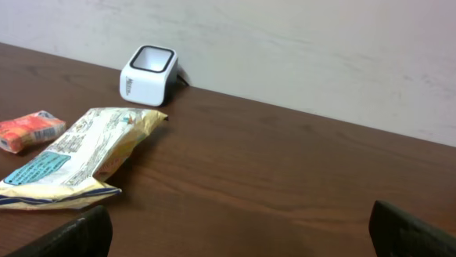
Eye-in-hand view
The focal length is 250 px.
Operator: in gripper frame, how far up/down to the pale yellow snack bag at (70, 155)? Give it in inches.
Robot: 3 inches down
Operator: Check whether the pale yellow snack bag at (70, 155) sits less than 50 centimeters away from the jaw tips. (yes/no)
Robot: Yes
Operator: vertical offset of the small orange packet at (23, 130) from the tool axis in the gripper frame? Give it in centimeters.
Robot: 6 centimeters down
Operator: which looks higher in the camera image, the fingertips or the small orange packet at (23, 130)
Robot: The small orange packet at (23, 130)
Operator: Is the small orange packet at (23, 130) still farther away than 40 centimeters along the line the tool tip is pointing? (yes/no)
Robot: No
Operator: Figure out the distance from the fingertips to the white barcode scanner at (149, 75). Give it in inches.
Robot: 17 inches
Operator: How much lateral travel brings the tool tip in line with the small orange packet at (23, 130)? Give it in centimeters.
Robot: 27 centimeters left
